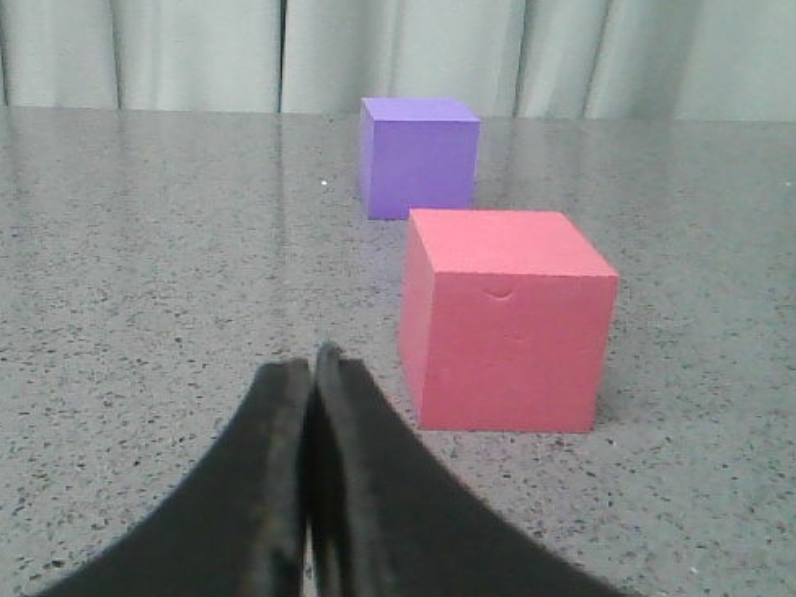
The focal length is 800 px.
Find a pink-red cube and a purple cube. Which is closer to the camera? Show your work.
Pink-red cube: pixel (509, 292), depth ~ 25.5 cm
Purple cube: pixel (418, 142), depth ~ 44.9 cm
Depths: 25.5 < 44.9
Closer to the camera: pink-red cube
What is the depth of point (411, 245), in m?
0.296
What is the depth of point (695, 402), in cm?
29.4
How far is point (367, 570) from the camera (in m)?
0.069
